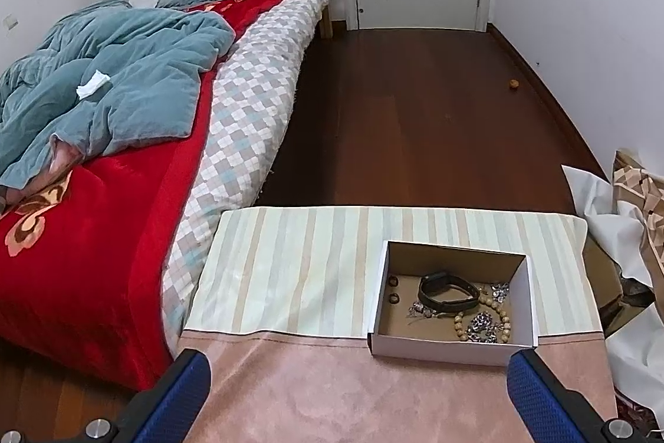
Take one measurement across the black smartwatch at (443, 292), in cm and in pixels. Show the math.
Actual span ≈ 7.4 cm
Edges: (420, 282), (474, 306)
Span in the image = √((474 − 420)² + (306 − 282)²) = 59 px
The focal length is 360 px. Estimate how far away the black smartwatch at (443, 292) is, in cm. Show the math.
Depth = focal length × actual span / span in the image = 360 × 7.4 / 59 = 45.2 cm
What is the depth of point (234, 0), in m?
1.27
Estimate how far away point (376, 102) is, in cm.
152.0
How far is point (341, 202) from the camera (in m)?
1.17
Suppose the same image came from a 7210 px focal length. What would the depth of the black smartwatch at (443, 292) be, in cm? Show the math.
Depth = focal length × actual span / span in the image = 7210 × 7.4 / 59 = 904.3 cm
